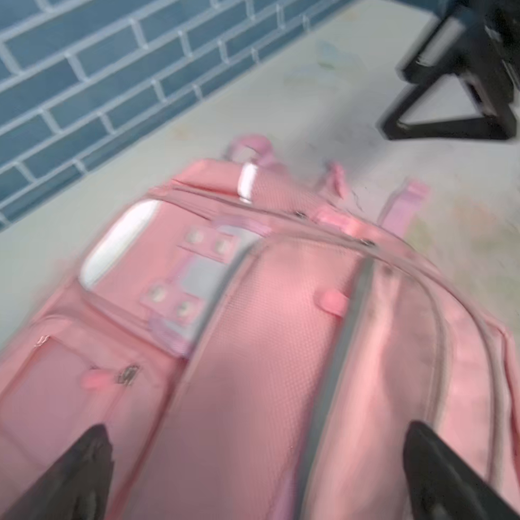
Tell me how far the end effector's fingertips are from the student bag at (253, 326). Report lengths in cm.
about 15.6 centimeters
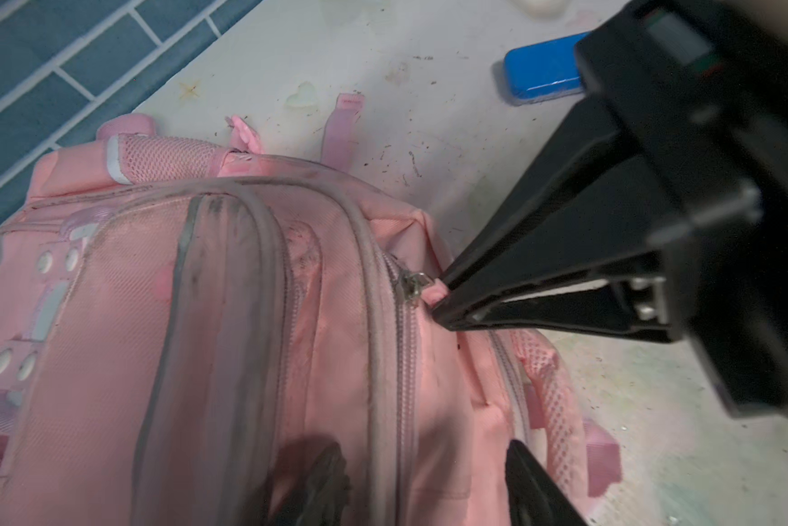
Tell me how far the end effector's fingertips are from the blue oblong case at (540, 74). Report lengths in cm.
about 30.6 centimeters
